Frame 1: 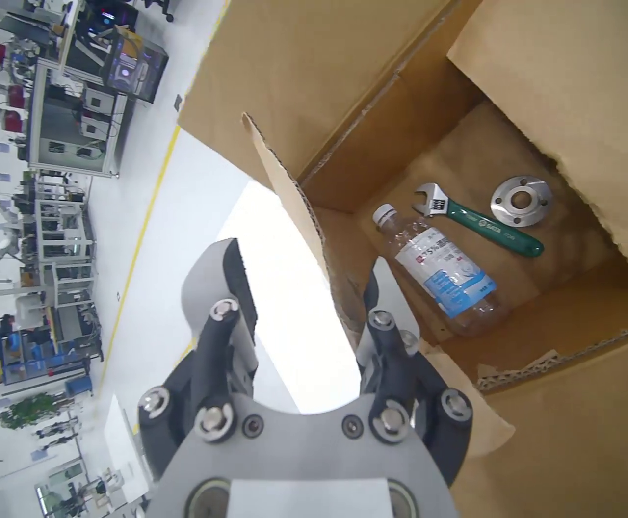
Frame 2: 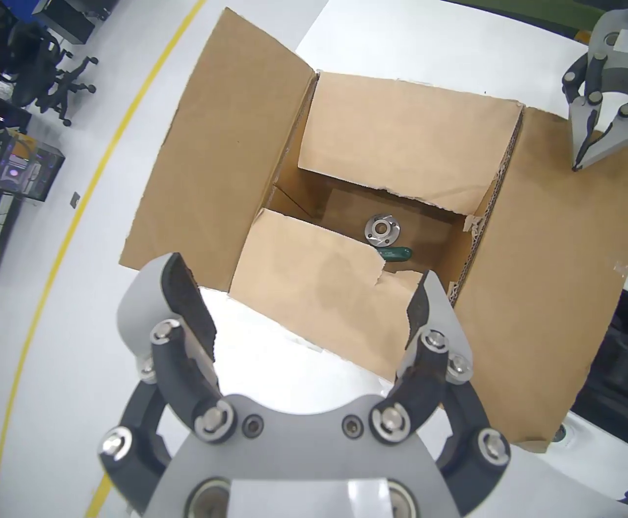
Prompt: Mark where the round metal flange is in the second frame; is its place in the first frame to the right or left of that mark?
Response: right

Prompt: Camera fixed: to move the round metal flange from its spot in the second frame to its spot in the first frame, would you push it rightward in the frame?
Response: yes

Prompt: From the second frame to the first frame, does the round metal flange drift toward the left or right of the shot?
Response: right

